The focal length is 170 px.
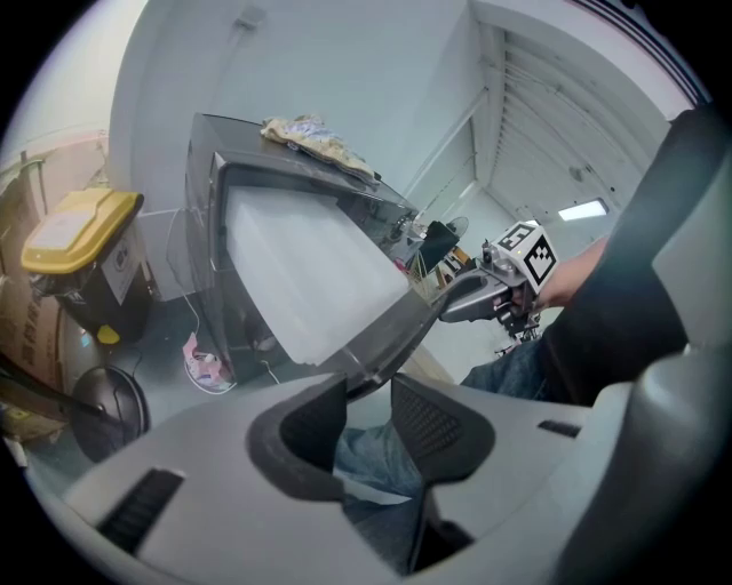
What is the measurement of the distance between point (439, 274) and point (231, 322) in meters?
2.86

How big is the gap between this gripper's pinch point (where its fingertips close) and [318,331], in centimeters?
5.5

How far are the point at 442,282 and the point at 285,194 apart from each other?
271.9 cm

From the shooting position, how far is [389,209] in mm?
380

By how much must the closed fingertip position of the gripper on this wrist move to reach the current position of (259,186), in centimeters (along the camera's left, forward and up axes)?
(12.9, 4.8, 17.2)

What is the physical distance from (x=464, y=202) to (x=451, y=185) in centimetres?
156.9

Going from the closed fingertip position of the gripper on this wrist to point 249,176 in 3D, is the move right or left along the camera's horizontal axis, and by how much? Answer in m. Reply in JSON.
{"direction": "left", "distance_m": 0.130}

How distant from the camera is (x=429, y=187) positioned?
102.05 inches

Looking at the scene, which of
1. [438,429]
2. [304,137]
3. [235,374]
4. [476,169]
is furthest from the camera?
[476,169]

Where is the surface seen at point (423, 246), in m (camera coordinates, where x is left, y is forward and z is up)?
(-0.925, 2.653, 0.727)

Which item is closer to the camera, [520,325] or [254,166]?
[254,166]

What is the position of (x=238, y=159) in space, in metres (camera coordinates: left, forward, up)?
(0.129, 0.124, 0.133)

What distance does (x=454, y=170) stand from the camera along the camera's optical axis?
2630 millimetres

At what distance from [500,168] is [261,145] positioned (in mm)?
4700

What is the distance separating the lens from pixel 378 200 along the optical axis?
0.32m

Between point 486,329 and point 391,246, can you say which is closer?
point 391,246

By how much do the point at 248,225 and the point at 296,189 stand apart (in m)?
0.09

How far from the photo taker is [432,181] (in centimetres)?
245.1

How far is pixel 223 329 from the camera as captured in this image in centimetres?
29.6

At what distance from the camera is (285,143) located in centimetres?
25.2

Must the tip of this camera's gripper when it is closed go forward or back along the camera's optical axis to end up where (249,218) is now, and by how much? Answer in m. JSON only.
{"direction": "forward", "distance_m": 0.033}

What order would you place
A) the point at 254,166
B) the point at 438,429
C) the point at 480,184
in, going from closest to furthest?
the point at 438,429 < the point at 254,166 < the point at 480,184

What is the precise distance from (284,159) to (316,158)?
0.434 ft

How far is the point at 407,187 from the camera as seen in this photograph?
1.80 meters

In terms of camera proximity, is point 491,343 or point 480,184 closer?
point 491,343

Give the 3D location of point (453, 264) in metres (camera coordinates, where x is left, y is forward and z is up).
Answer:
(-2.462, 4.537, 0.755)

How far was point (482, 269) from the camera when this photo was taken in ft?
0.85
